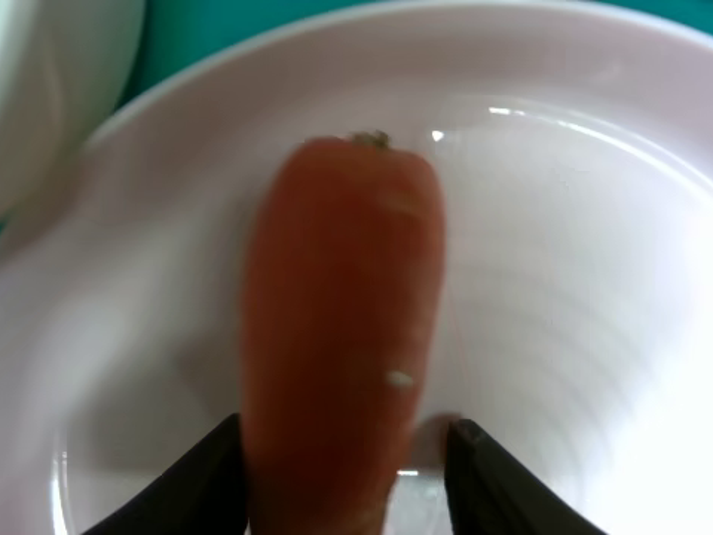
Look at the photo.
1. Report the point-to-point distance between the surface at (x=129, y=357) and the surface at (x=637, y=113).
10.2 centimetres
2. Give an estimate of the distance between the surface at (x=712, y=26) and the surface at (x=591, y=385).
7.0 centimetres
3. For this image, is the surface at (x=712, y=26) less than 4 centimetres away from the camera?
Nope
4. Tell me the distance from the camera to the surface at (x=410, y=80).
8.1 centimetres
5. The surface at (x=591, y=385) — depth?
9.8 centimetres
